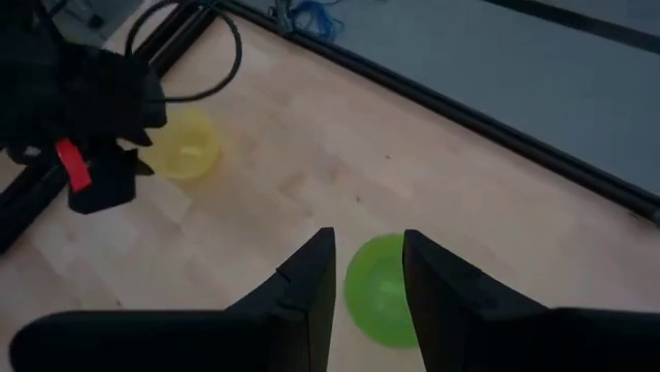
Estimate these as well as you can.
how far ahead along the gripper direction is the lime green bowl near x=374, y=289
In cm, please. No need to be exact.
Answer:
Approx. 24 centimetres.
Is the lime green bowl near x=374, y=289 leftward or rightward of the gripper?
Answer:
Right, as far as I can tell.
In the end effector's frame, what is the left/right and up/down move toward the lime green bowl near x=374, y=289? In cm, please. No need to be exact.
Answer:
It's 4 centimetres to the right and 21 centimetres down.
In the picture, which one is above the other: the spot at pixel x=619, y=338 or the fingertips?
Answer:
The fingertips appear above the spot at pixel x=619, y=338 in the picture.
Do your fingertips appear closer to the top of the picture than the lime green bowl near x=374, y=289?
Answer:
Yes.
